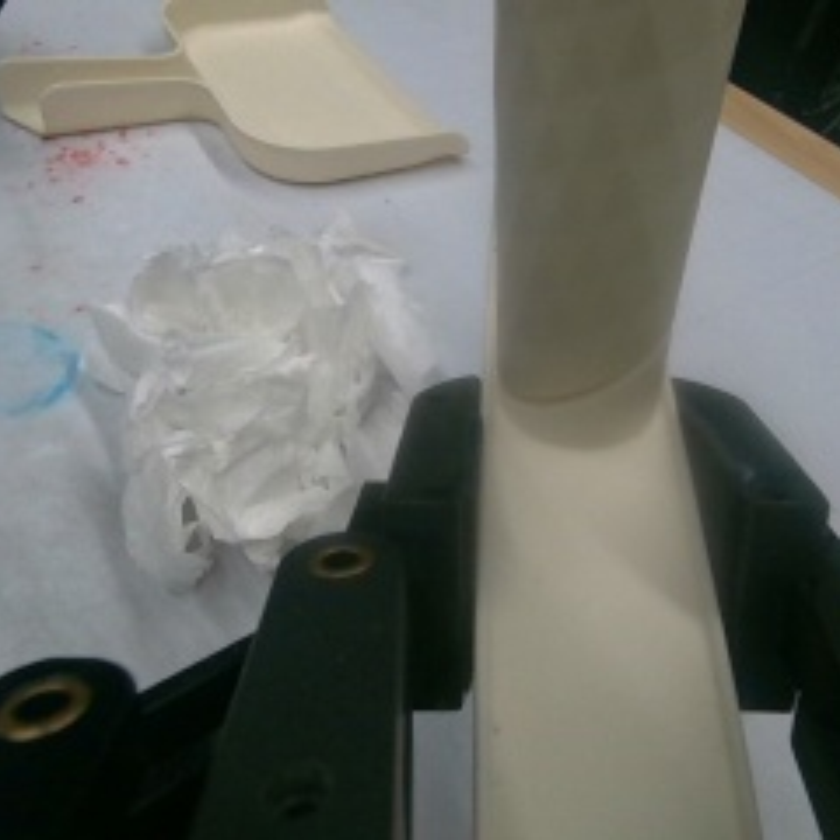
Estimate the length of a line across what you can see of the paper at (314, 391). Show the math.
True size: about 8.4 cm
Opposite edges: (126, 430), (434, 367)
Size in pixels = sqrt((434 - 126)^2 + (430 - 367)^2) = 314 px
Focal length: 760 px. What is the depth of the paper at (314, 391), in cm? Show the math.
Distance from the camera = focal length * true size / size in pixels = 760 * 8.4 / 314 = 20.3 cm
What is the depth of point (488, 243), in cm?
32.8
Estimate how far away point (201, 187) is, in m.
0.322
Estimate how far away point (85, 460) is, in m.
0.222
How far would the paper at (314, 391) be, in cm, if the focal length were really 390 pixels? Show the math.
Distance from the camera = focal length * true size / size in pixels = 390 * 8.4 / 314 = 10.4 cm
